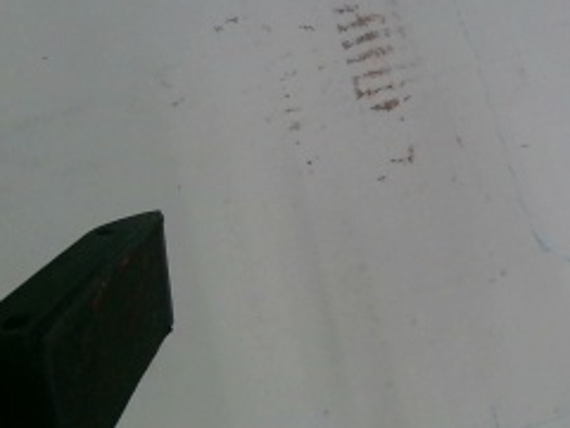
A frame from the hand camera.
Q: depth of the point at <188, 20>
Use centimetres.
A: 31.2 cm
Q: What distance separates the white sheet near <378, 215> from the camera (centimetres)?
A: 28.5 cm
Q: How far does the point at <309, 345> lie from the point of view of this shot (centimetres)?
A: 27.3 cm
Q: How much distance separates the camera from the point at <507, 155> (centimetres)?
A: 28.9 cm
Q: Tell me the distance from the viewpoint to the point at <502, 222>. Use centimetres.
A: 28.1 cm
